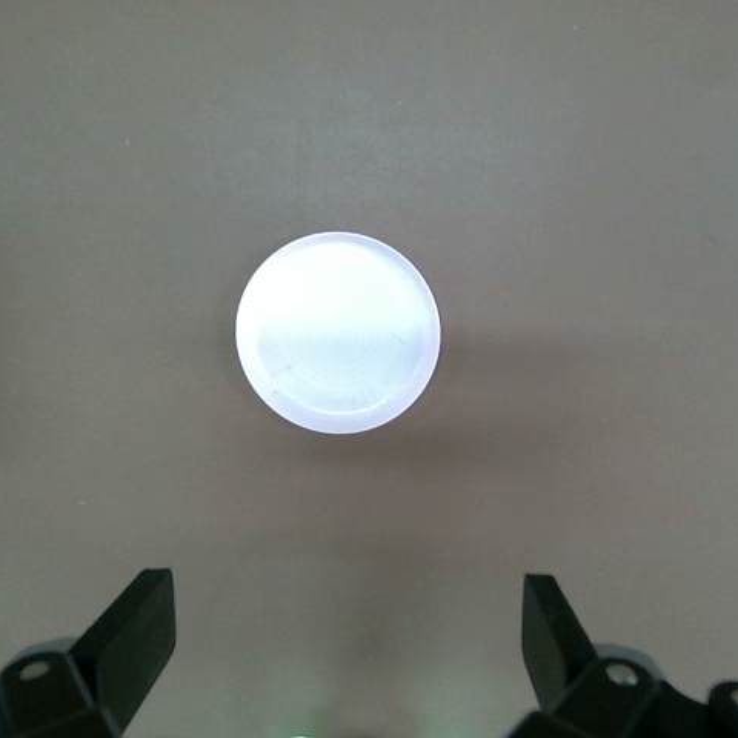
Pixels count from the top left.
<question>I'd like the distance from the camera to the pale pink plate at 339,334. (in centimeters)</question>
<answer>55.0 cm or so.</answer>
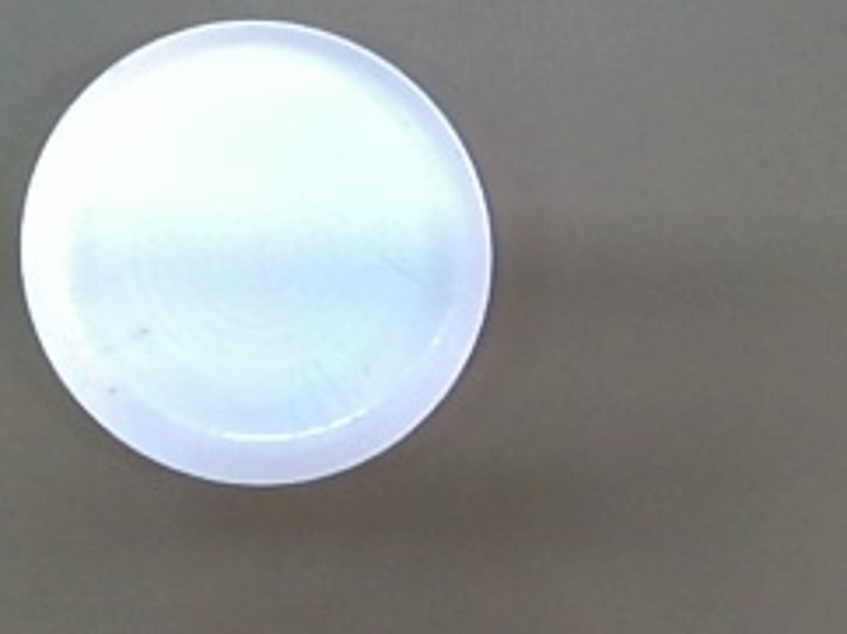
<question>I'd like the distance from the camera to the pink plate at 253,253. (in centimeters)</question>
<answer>54.4 cm or so.</answer>
